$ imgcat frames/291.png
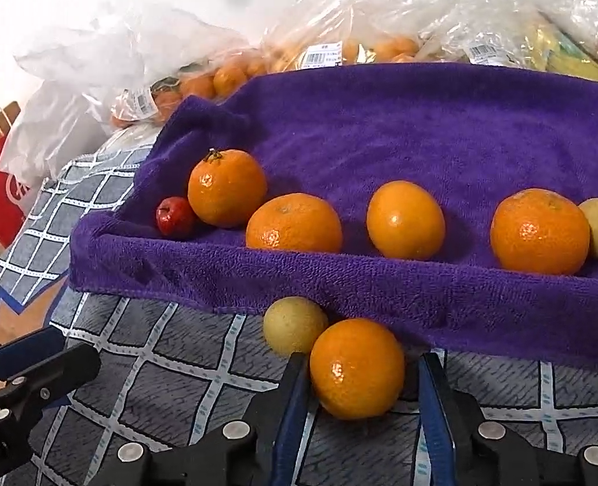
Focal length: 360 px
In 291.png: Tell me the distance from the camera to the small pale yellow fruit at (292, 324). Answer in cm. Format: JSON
{"answer_cm": 12.0}
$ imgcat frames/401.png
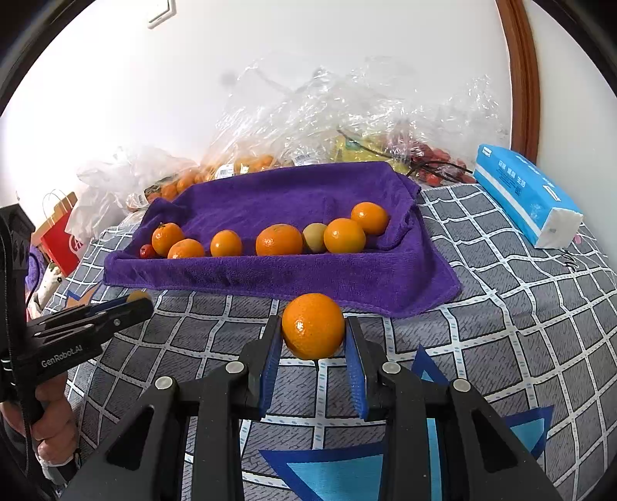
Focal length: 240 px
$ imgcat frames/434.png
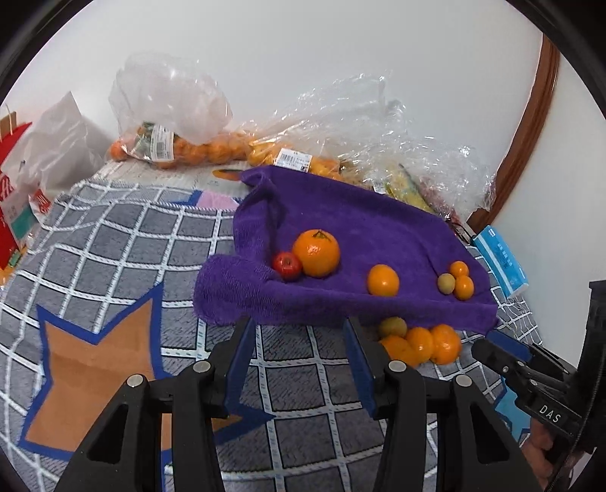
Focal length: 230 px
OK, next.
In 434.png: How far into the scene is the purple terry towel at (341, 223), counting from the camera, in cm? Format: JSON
{"answer_cm": 30.0}
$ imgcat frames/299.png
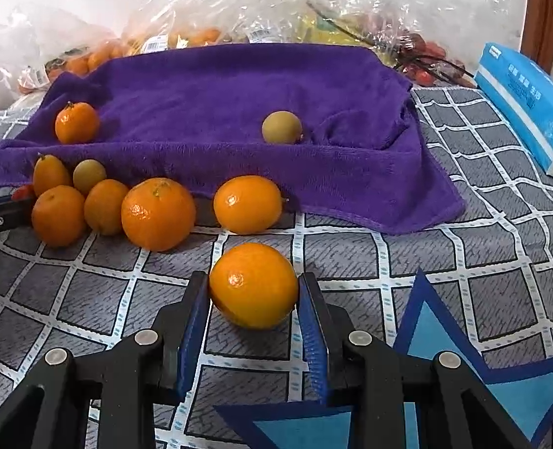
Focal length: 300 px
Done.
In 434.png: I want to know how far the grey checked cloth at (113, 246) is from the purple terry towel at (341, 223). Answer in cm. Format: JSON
{"answer_cm": 26.6}
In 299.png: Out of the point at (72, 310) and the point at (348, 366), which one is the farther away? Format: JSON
{"answer": "point at (72, 310)"}
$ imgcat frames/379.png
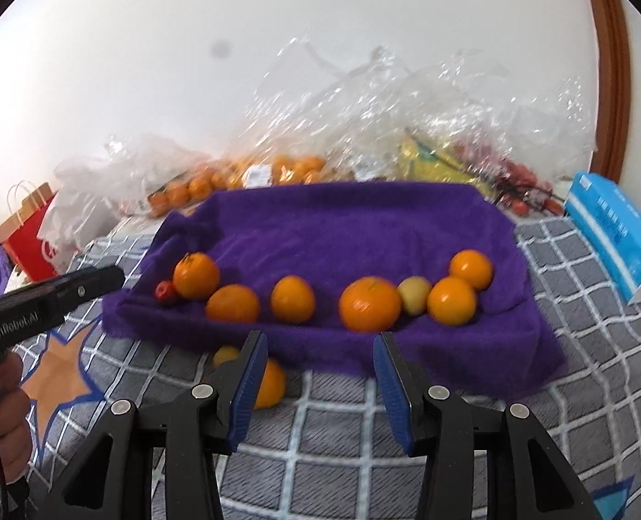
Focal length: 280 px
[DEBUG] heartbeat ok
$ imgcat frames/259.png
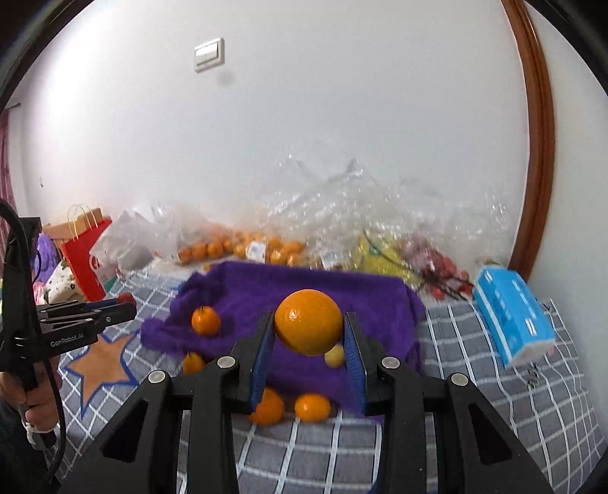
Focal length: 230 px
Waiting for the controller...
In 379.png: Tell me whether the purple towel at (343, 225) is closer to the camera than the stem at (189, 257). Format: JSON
{"answer": false}
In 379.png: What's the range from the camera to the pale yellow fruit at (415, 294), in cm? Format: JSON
{"answer_cm": 18.9}
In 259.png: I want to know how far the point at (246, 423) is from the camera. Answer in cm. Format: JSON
{"answer_cm": 19.8}
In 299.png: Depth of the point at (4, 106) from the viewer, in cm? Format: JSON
{"answer_cm": 41.0}
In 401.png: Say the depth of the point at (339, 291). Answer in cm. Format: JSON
{"answer_cm": 16.7}
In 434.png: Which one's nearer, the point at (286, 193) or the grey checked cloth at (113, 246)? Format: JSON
{"answer": "grey checked cloth at (113, 246)"}
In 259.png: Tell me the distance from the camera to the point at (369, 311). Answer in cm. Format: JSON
{"answer_cm": 33.9}
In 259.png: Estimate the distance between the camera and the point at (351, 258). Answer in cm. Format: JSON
{"answer_cm": 41.6}
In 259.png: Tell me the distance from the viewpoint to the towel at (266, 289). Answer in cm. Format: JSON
{"answer_cm": 40.2}
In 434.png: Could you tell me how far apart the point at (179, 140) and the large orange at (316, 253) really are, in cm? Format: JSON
{"answer_cm": 25.4}
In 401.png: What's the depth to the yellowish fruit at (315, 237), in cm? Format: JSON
{"answer_cm": 20.7}
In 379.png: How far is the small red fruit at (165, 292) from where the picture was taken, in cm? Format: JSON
{"answer_cm": 23.0}
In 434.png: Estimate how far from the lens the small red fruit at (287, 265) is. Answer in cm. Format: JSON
{"answer_cm": 18.6}
